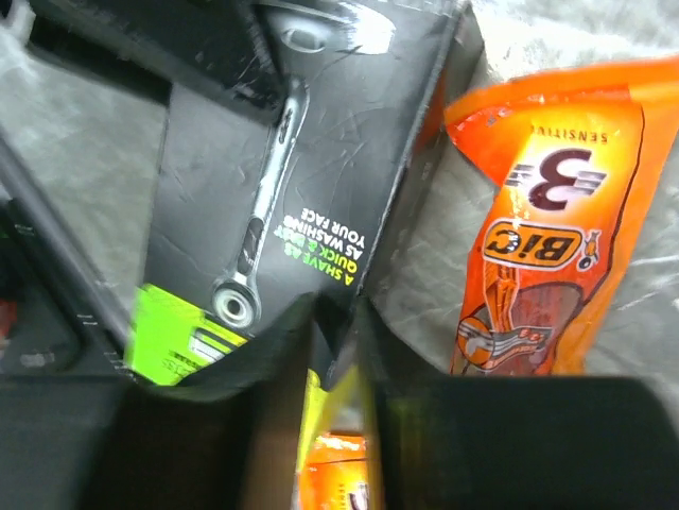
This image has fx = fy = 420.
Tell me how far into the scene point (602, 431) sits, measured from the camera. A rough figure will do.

The z-distance from the camera to point (602, 431) is 31mm.

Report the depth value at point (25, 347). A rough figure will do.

In this image, the depth of point (25, 347) is roughly 306mm.

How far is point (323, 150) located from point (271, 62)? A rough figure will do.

Point (323, 150) and point (271, 62) sit about 35mm from each other.

